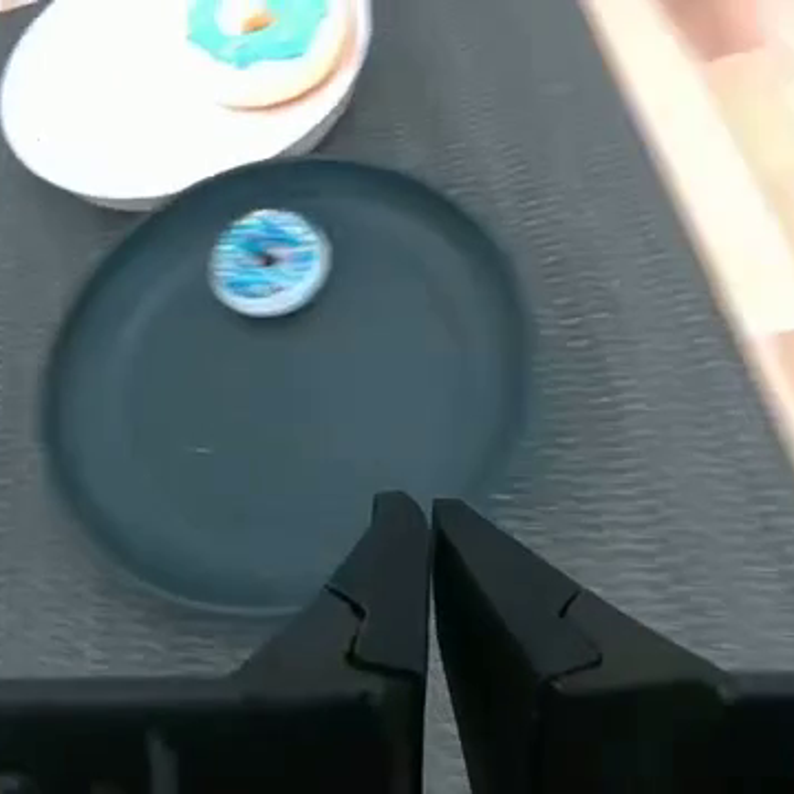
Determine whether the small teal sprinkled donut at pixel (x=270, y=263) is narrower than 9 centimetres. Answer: yes
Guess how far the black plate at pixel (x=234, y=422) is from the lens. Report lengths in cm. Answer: approximately 28.8 centimetres
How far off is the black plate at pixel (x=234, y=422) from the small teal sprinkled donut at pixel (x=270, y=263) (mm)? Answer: approximately 69 millimetres
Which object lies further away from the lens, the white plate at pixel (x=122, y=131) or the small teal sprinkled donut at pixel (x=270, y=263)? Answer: the white plate
